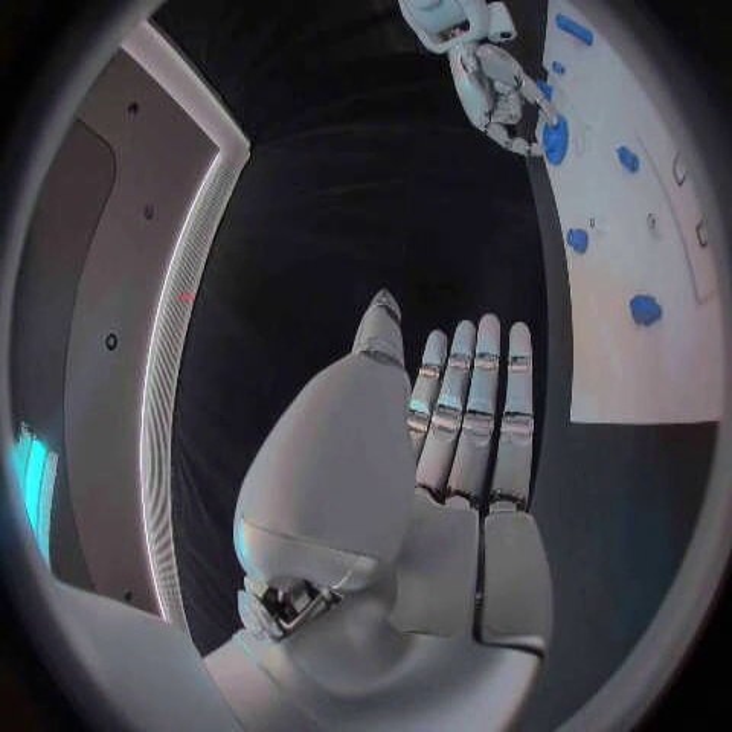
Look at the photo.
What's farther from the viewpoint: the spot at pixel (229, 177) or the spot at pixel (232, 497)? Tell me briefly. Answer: I think the spot at pixel (229, 177).
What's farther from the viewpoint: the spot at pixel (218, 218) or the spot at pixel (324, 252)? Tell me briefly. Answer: I think the spot at pixel (218, 218).
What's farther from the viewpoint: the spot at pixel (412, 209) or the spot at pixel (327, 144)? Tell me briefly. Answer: I think the spot at pixel (327, 144).
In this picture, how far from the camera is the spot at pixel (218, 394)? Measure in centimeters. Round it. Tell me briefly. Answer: Estimated at 75 cm.
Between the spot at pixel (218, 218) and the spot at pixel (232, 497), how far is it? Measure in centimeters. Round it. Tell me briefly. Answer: Close to 120 cm.
